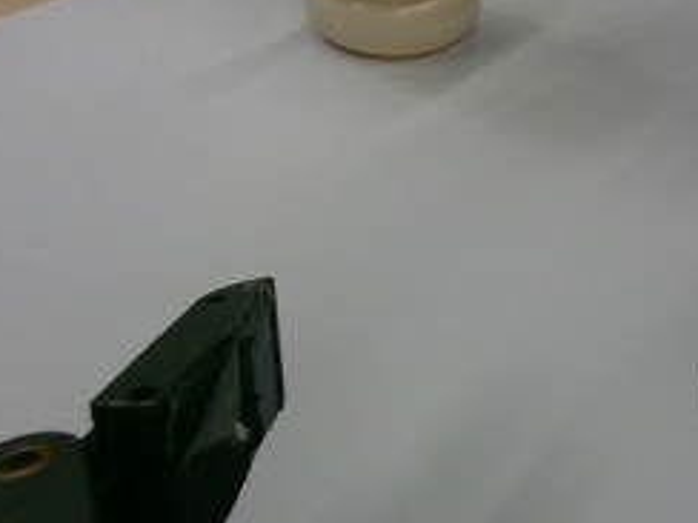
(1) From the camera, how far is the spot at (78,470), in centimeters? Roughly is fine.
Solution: Approximately 7 cm
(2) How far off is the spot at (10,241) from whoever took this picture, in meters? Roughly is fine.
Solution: Approximately 0.27 m
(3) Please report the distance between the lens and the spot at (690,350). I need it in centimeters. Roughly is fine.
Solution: Approximately 21 cm
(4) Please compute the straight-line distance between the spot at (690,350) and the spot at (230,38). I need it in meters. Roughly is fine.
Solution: Approximately 0.30 m
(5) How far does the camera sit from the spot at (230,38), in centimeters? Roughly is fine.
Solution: Approximately 38 cm
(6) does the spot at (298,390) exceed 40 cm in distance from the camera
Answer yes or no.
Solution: No
